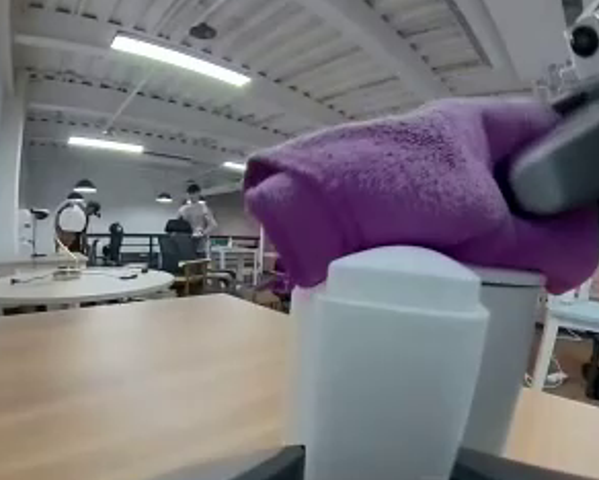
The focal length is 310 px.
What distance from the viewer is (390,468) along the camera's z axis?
0.068 m

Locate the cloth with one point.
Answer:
(413, 185)

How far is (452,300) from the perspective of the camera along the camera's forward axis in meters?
0.070

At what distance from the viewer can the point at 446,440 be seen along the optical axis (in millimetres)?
67

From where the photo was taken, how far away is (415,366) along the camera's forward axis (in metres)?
0.068

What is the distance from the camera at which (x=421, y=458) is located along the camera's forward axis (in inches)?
2.63

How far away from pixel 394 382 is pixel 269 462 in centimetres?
5.0

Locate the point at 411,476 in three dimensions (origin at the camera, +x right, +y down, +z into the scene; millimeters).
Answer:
(31, 65, 67)

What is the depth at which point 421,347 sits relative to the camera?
0.068 metres

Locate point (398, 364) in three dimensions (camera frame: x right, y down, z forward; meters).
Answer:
(0.024, 0.030, 0.069)

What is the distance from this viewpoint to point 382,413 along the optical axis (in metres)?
0.069

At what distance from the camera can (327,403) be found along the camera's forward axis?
0.239 ft
